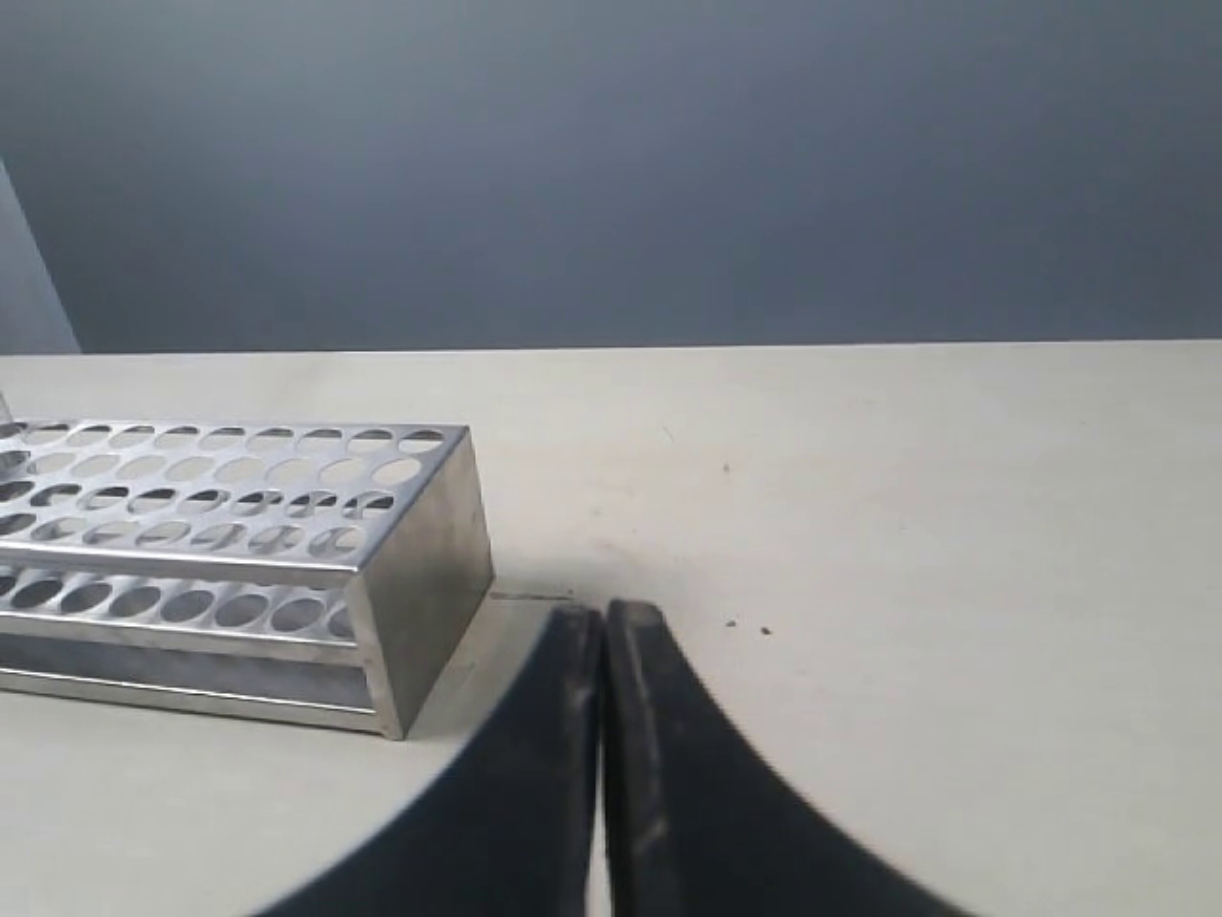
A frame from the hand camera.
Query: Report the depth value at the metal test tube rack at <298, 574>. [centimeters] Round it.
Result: 35 cm
